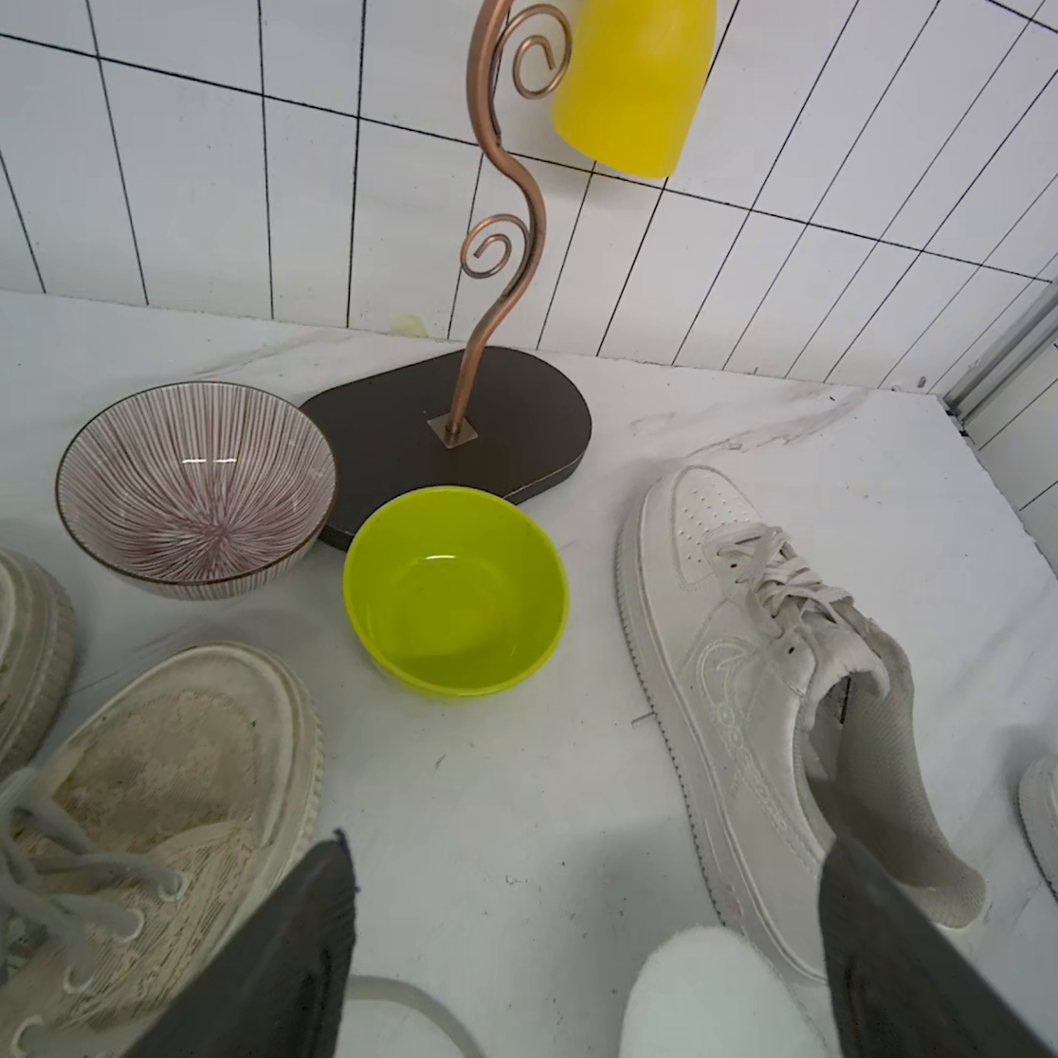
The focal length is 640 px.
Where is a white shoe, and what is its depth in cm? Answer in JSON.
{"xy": [778, 686], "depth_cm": 28.6}
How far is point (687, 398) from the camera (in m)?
0.551
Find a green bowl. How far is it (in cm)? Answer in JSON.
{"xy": [456, 576], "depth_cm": 36.5}
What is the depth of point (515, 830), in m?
0.308
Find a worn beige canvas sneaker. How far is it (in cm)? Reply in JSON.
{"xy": [13, 947], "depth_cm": 17.8}
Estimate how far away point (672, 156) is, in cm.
36.8
